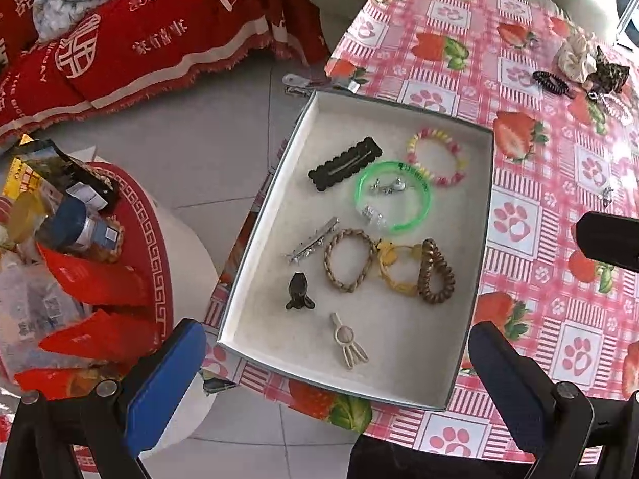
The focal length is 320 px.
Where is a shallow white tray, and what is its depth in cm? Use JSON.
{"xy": [413, 341], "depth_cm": 27.6}
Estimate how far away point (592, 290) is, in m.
0.277
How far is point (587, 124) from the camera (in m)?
0.348
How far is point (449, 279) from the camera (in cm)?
28.7
